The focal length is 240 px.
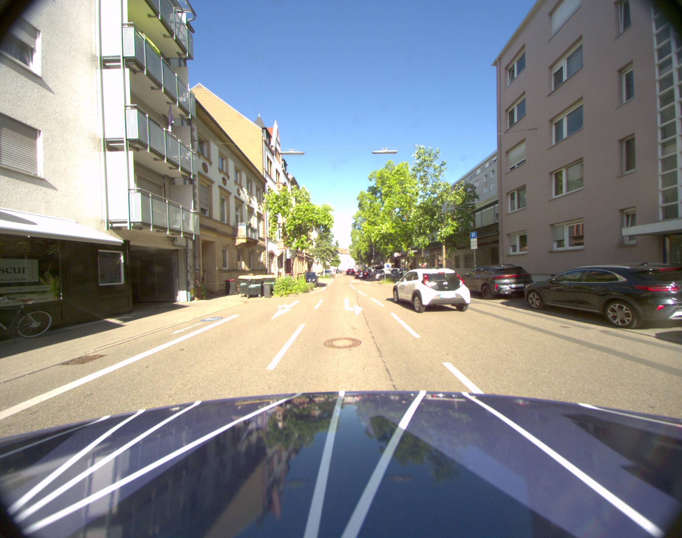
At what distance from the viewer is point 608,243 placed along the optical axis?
990 centimetres

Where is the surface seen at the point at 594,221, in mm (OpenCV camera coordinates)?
(10984, -2193, 10438)

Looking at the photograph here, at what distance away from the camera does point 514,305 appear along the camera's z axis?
9905mm

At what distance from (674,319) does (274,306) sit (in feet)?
40.9

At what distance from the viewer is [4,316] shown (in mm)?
5469

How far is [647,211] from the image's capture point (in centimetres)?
861

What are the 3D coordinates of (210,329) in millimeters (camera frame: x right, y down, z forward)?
(-4100, 1798, 7465)

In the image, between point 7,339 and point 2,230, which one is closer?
point 2,230

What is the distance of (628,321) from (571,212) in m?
8.35

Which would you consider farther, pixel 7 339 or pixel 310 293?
pixel 310 293

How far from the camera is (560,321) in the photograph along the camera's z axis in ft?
23.6

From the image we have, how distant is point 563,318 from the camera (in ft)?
24.4

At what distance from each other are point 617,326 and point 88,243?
13464 mm

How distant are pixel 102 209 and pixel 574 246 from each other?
851 inches

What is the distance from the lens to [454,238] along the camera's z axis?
18744mm

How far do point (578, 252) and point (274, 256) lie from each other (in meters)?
25.6

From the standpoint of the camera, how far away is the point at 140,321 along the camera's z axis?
8.53m

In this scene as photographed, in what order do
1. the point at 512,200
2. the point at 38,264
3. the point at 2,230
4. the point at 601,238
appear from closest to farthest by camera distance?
the point at 2,230
the point at 38,264
the point at 601,238
the point at 512,200

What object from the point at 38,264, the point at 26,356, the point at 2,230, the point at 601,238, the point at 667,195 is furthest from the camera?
the point at 601,238

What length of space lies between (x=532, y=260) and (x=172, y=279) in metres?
19.8

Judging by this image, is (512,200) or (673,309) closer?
(673,309)

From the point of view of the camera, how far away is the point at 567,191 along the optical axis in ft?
39.1

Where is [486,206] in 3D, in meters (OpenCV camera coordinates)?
(12.97, -5.87, 21.54)
